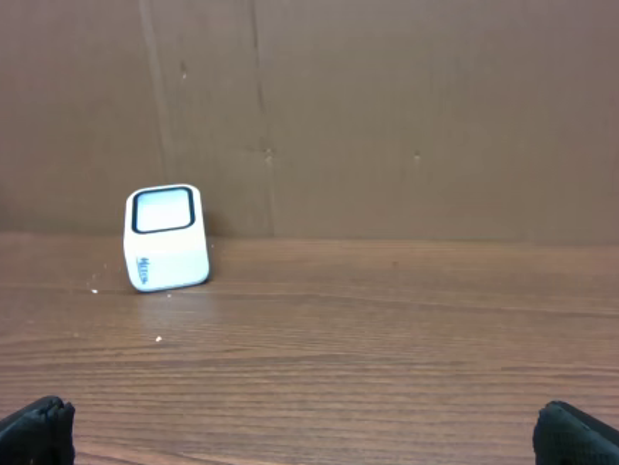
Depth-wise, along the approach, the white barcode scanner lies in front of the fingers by 39.2 centimetres.
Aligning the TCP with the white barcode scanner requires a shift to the left.
